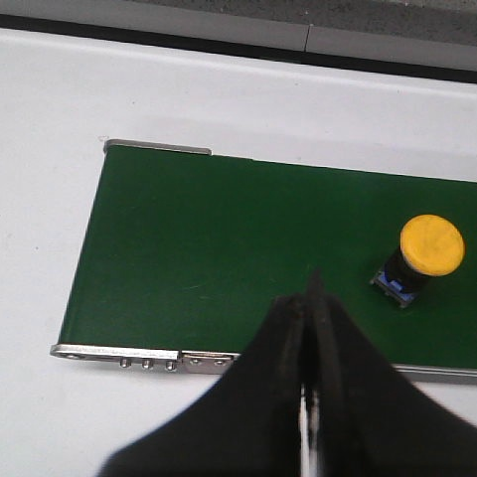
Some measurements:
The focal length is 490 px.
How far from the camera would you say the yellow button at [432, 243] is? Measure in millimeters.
approximately 276 millimeters
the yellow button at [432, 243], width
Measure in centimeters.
approximately 3.5 centimeters
